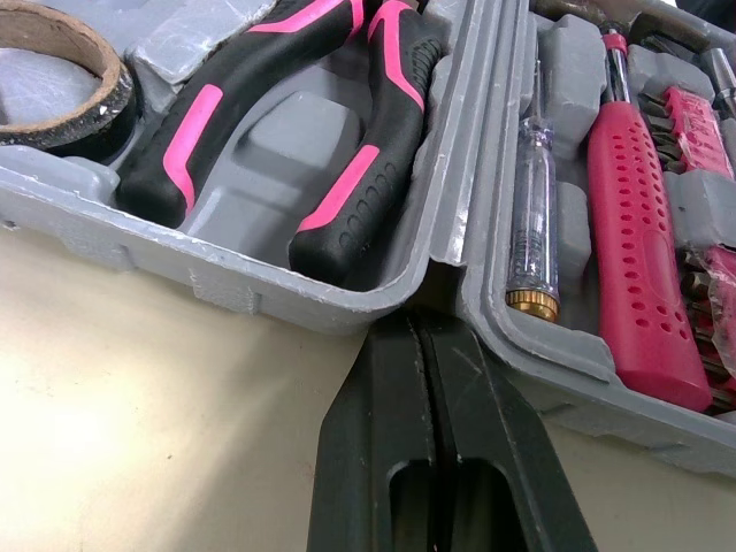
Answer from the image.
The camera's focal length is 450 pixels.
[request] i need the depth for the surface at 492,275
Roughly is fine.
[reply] about 8 centimetres
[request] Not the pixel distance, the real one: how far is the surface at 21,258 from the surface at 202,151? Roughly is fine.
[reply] about 4 centimetres
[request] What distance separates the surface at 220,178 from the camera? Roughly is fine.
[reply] about 10 centimetres
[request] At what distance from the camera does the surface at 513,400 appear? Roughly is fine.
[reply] about 7 centimetres
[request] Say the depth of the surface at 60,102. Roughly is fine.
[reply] about 9 centimetres
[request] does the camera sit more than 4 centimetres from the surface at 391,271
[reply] yes
